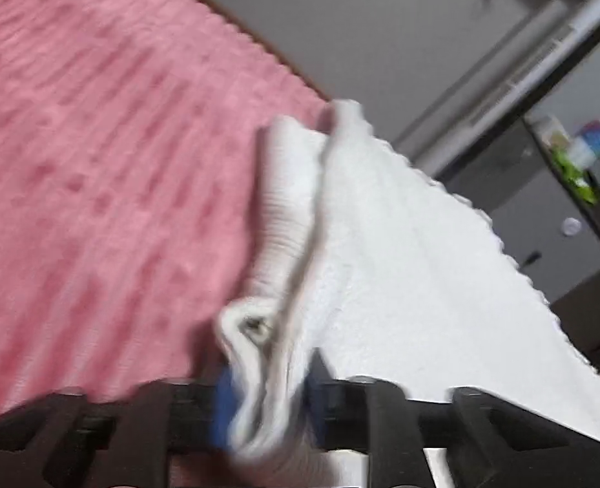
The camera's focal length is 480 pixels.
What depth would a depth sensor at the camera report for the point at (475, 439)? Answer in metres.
around 0.078 meters

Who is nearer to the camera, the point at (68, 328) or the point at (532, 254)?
the point at (68, 328)

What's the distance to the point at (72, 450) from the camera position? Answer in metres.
around 0.074 meters

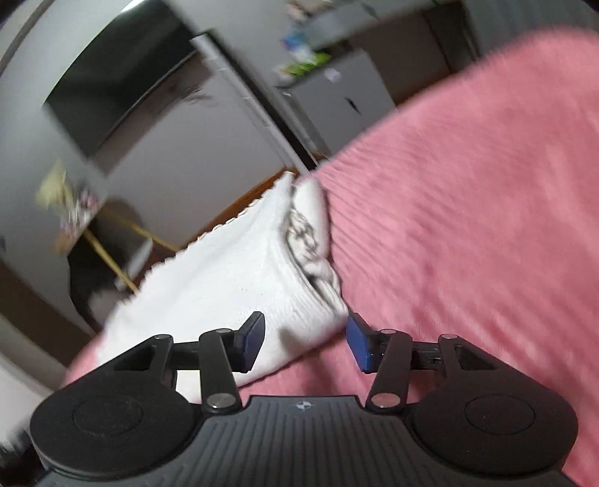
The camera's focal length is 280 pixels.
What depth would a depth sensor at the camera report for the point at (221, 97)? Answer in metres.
around 1.389 meters

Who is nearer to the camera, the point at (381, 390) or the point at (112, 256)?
the point at (381, 390)

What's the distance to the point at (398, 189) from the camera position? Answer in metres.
around 0.235 meters

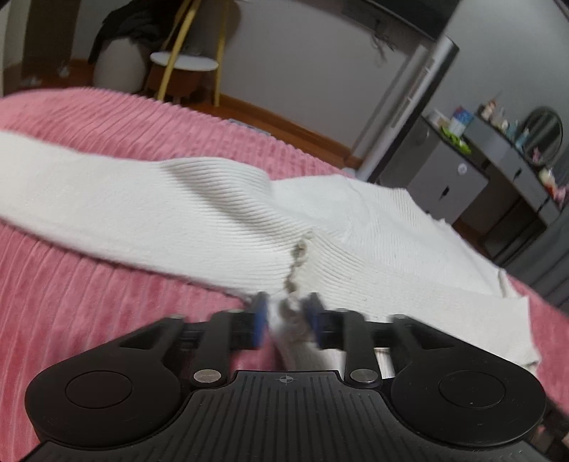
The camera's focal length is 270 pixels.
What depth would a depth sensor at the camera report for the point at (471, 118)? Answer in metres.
around 1.170 meters

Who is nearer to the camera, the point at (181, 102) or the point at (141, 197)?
the point at (141, 197)

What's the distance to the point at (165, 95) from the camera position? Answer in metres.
around 1.323 meters

